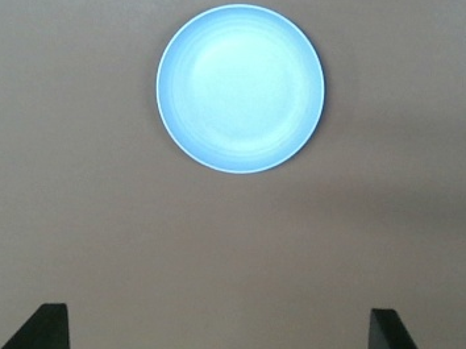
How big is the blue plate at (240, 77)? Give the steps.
True span: about 19.9 cm
Opposite edges: (240, 4), (240, 173)
Span in pixels = 173 - 4 = 169 px
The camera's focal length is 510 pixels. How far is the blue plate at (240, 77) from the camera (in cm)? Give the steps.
Distance = focal length * true span / span in pixels = 510 * 19.9 / 169 = 60.1 cm
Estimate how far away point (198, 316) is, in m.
0.696
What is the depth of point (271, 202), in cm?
65.4
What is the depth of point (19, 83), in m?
0.643
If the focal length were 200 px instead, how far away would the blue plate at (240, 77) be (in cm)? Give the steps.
Distance = focal length * true span / span in pixels = 200 * 19.9 / 169 = 23.6 cm
